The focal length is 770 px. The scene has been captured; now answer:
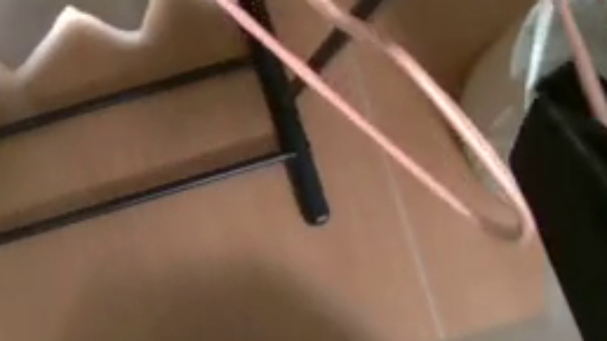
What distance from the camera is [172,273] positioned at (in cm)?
120.0

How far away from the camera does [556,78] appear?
131.6cm

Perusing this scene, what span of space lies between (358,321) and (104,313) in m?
0.40

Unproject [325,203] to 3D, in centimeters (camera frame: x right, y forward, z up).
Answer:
(3.1, 122.5, -5.1)

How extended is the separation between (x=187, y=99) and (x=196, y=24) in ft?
0.41

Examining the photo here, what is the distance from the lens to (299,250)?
4.068ft

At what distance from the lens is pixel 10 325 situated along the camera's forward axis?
114.7cm

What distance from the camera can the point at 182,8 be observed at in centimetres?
124.9

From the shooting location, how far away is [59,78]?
1.20 m

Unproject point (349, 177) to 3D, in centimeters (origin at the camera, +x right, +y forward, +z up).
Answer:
(6.9, 126.6, -1.1)

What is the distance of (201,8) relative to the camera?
1.25m

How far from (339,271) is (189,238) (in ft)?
0.80

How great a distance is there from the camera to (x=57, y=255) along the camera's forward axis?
46.11 inches

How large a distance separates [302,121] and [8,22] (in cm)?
48.9

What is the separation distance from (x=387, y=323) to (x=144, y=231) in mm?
409

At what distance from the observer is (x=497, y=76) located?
44.05 inches

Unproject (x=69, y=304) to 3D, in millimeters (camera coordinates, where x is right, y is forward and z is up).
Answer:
(-366, 1167, -210)

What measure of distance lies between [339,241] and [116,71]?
0.45 metres
